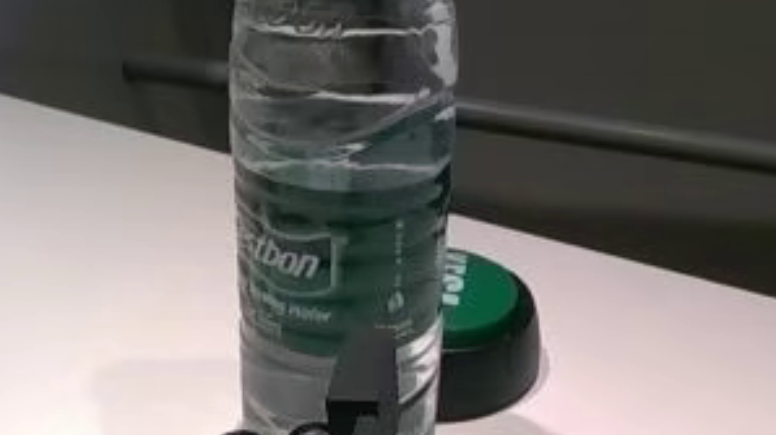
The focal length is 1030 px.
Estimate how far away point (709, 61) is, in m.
0.913
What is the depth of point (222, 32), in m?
0.913
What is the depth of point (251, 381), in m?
0.300
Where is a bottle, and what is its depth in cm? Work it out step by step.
Pixel: (347, 121)
Opposite edges: (230, 128), (454, 128)
Span in the image = 454 − 230 = 224 px
Actual span ≈ 5.8 cm
Distance = focal length × actual span / span in the image = 1030 × 5.8 / 224 = 26.7 cm
